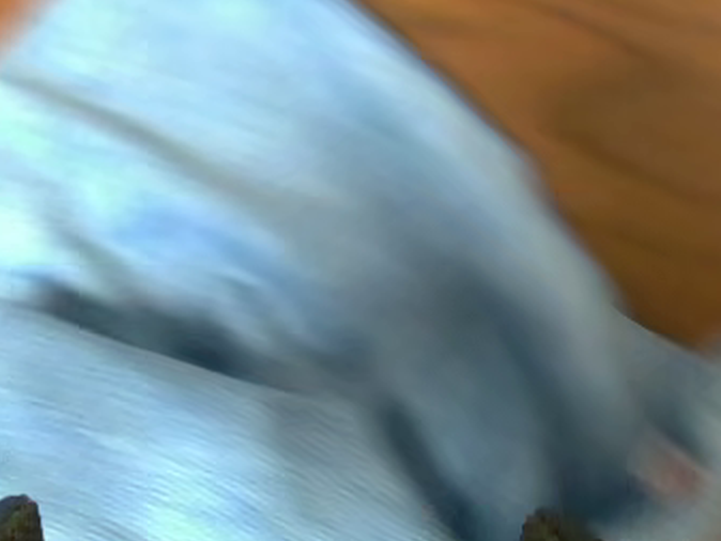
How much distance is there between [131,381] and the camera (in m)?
0.198

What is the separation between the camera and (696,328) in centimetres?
23.2

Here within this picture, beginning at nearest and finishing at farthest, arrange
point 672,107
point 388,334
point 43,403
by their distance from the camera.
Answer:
point 43,403 → point 388,334 → point 672,107

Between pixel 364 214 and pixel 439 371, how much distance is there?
55 millimetres

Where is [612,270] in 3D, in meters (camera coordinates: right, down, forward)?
(0.080, 0.000, 0.234)

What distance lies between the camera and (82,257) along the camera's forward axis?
0.207 meters

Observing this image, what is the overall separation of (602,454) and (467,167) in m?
0.099

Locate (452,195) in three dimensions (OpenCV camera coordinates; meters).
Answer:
(0.029, -0.024, 0.233)

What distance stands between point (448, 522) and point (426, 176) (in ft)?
0.356

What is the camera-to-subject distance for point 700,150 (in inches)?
9.92

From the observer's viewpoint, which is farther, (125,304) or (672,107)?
(672,107)

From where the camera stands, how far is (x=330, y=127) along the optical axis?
23.3cm

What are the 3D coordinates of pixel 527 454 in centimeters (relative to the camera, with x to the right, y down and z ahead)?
(4.9, 5.5, 21.2)

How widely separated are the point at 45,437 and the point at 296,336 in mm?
79

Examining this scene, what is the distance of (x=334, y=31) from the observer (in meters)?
0.243

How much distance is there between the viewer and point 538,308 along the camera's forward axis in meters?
0.226

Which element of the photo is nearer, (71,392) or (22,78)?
(71,392)

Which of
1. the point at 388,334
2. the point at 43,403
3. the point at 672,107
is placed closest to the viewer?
the point at 43,403

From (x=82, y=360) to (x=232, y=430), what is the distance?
1.94 inches

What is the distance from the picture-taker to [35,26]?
22.6 centimetres

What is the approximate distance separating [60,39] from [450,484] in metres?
0.191

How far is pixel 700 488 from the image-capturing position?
217 millimetres
